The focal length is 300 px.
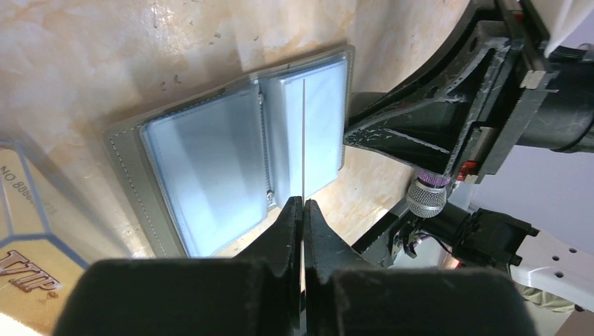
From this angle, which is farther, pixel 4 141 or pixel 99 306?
pixel 4 141

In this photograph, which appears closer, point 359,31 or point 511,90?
point 511,90

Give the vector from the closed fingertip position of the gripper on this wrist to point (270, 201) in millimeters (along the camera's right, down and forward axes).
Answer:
(-23, 5, 66)

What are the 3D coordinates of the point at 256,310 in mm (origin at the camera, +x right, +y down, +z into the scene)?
(-5, 15, 31)

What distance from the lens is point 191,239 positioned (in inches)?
6.68

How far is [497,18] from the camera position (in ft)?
0.54

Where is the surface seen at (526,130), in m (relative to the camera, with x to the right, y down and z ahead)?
(0.129, -0.022, 0.173)

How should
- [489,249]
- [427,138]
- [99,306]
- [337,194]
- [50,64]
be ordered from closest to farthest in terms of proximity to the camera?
1. [99,306]
2. [50,64]
3. [427,138]
4. [337,194]
5. [489,249]

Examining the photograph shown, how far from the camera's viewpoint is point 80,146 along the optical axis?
0.12 meters

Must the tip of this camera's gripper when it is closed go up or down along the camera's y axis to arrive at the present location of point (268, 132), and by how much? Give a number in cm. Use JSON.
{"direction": "up", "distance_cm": 4.1}

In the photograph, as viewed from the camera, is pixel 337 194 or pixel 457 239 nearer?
pixel 337 194

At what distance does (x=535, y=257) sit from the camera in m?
0.37

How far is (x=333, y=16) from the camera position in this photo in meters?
0.19

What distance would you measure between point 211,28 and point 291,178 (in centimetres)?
10.1

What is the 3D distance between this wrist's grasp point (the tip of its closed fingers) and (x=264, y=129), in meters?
0.06

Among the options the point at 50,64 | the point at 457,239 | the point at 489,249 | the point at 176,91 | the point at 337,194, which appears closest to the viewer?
the point at 50,64

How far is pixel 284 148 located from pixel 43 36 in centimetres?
12.0

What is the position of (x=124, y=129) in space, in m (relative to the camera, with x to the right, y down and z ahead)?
(-0.076, -0.017, 0.129)

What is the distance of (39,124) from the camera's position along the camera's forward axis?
11.0cm

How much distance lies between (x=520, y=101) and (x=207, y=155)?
16.0cm

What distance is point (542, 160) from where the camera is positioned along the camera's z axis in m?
0.62

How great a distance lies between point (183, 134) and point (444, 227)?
437 millimetres

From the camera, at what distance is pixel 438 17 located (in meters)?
0.28

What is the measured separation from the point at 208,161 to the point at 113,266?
0.13m

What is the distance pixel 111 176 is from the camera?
0.14 meters

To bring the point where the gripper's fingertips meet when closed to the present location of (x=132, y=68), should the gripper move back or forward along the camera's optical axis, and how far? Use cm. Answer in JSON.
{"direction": "back", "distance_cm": 2.6}

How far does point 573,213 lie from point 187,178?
79.0 cm
